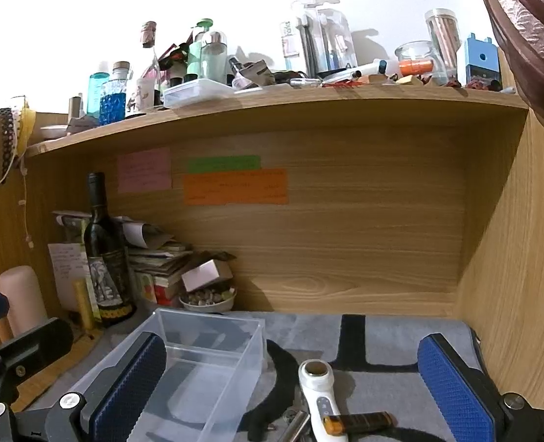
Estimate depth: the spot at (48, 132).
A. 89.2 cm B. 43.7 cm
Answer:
B
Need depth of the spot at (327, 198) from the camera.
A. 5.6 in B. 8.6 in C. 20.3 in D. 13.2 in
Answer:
C
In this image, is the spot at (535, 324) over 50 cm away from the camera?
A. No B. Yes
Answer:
A
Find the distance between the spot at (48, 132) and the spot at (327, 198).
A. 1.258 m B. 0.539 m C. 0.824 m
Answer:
B
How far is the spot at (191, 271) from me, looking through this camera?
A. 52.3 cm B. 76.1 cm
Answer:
A
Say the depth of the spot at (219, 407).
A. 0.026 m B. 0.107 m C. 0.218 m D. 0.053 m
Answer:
C
